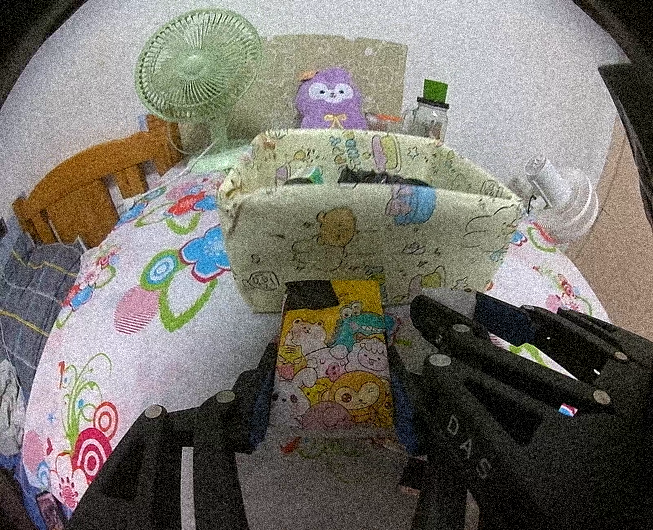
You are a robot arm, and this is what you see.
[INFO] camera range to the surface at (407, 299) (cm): 17.8
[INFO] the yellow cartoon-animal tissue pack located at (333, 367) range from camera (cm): 9.7
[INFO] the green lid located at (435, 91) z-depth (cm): 36.2
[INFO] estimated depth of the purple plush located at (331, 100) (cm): 39.3
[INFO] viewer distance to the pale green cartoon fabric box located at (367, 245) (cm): 13.3
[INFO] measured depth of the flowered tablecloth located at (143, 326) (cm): 16.7
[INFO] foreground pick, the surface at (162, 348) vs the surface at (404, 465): surface at (404, 465)
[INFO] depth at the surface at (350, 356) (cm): 9.9
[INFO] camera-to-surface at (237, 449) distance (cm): 6.2
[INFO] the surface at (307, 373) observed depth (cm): 9.6
